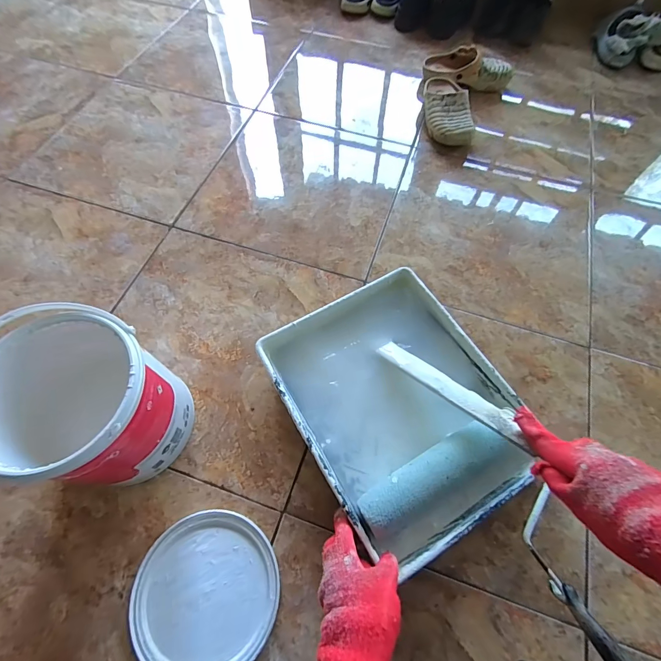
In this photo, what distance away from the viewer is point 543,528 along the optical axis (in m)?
0.479

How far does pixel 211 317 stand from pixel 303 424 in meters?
0.268

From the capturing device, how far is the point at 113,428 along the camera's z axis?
1.130ft

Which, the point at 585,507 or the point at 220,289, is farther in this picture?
the point at 220,289

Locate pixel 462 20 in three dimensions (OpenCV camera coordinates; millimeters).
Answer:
(411, -961, 1083)

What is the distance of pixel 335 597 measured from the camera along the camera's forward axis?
1.127 ft

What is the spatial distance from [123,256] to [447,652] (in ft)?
2.592

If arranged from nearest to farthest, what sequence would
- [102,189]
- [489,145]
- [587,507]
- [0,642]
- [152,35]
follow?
[587,507], [0,642], [102,189], [489,145], [152,35]

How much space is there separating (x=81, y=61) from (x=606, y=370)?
144.4 cm

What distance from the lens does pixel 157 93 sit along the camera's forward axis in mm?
895

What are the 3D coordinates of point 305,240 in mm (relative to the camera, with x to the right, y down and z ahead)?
(-49, -178, 686)

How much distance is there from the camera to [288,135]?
32.48 inches

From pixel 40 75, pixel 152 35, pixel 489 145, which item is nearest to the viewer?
pixel 489 145

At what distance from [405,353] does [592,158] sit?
71.4cm

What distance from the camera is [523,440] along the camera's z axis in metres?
0.382

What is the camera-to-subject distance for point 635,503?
0.286m

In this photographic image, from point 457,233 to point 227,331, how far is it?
19.16 inches

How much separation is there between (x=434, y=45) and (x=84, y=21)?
105.2 centimetres

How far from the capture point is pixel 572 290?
0.647 m

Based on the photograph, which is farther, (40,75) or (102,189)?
(40,75)

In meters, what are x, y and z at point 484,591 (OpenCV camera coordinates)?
(0.197, 0.333, 0.446)

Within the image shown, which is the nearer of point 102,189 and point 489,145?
point 102,189

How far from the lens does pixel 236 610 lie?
1.404 feet
